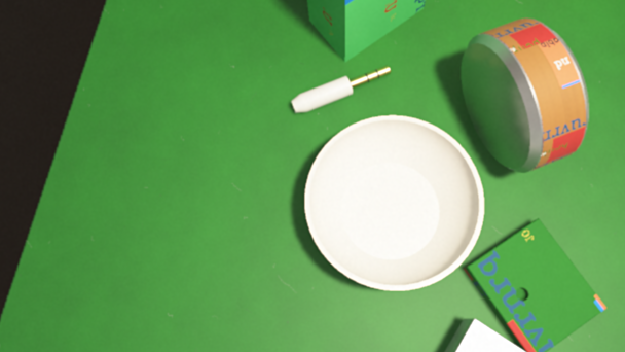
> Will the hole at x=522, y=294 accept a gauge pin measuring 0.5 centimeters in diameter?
yes
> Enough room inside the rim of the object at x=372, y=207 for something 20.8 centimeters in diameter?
no
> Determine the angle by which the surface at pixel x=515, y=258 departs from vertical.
90 deg
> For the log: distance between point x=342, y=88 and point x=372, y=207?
8.1 centimeters
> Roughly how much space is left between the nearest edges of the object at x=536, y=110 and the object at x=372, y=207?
2.3 centimeters
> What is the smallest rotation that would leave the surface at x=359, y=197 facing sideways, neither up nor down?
90 deg
